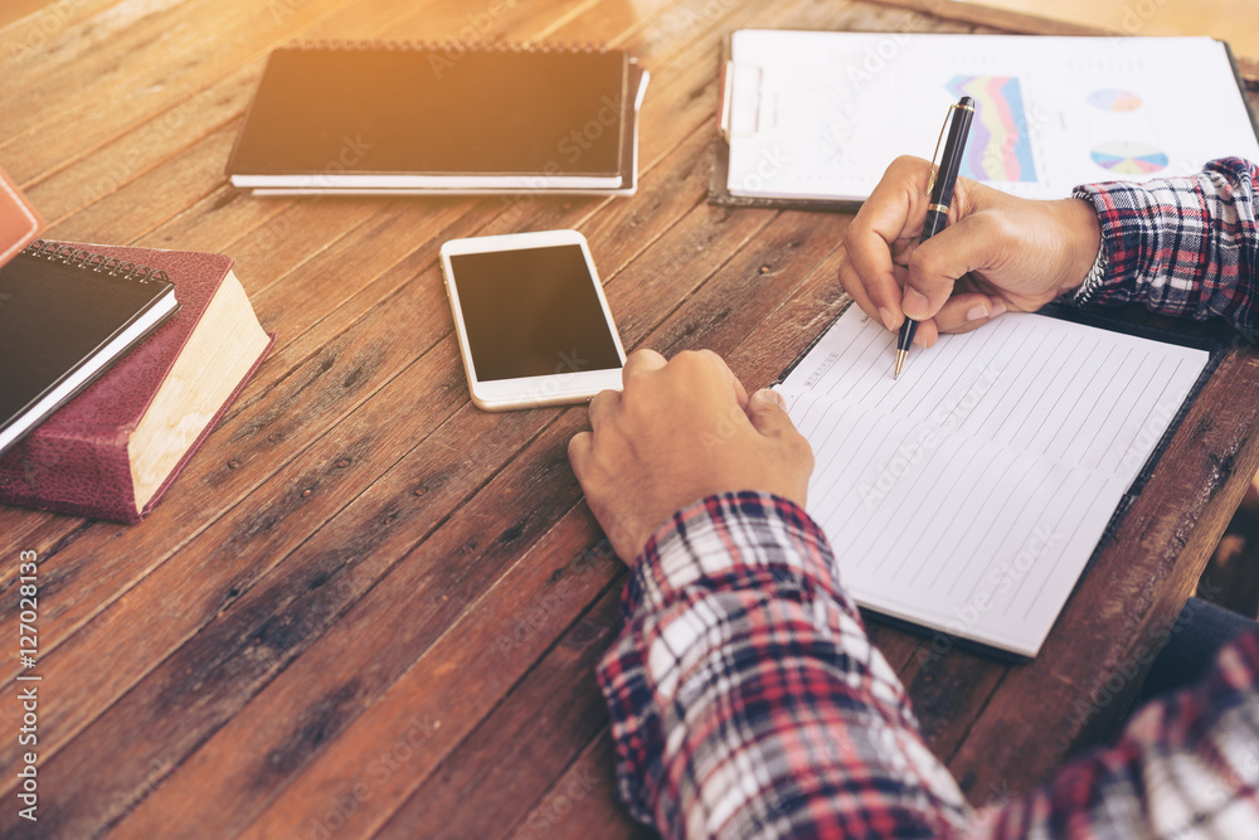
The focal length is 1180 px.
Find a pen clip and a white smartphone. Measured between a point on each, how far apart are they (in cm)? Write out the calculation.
Pen clip: at (942, 140), depth ≈ 53.6 cm
White smartphone: at (531, 319), depth ≈ 54.2 cm
Difference in the image plane ≈ 20.3 cm
Depth difference = 54.2 − 53.6 = 0.6 cm
Straight-line distance = √(difference in the image plane² + depth difference²) = √(20.3² + 0.6²) = 20.3 cm
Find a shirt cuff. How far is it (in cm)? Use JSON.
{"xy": [729, 549], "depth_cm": 42.4}
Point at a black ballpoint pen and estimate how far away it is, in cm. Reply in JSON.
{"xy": [939, 199], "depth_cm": 52.8}
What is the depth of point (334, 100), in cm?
64.9
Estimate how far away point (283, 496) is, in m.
0.490
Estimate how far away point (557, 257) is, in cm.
57.6
